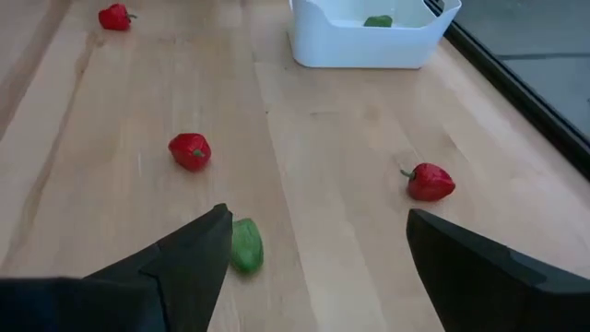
Q: If the robot shifts sideways to the camera's right, does it go away from or toward the pepper at pixel x=430, y=184?
A: toward
Q: The pepper at pixel x=430, y=184 would vanish from the frame earliest under a pan in which direction, left or right?
A: left
